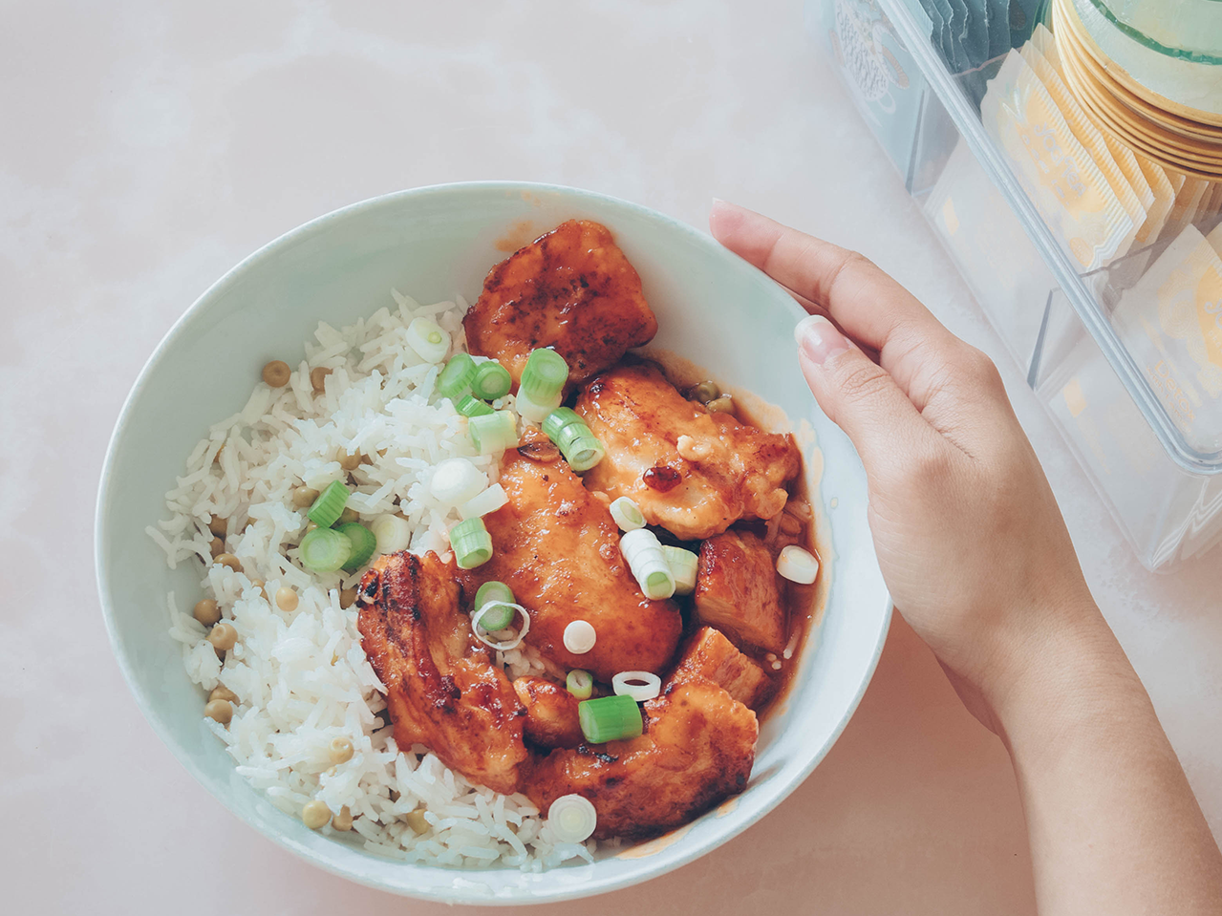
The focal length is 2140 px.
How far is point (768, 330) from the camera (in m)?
0.52
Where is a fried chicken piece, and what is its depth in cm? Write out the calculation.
Location: (439, 671)
Endpoints: (380, 558), (503, 793)
Apparent span = sqrt((503 - 380)^2 + (793 - 558)^2) = 265 px
Real span ≈ 6.0 cm
Distance from the camera = focal length * real span / apparent span = 2140 * 6.0 / 265 = 48.5 cm
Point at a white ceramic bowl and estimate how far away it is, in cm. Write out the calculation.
Location: (437, 267)
Endpoints: (126, 407), (882, 578)
Apparent span = sqrt((882 - 126)^2 + (578 - 407)^2) = 775 px
Real span ≈ 18.5 cm
Distance from the camera = focal length * real span / apparent span = 2140 * 18.5 / 775 = 51.1 cm
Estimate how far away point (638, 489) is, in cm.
51.1
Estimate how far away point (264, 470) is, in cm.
51.8
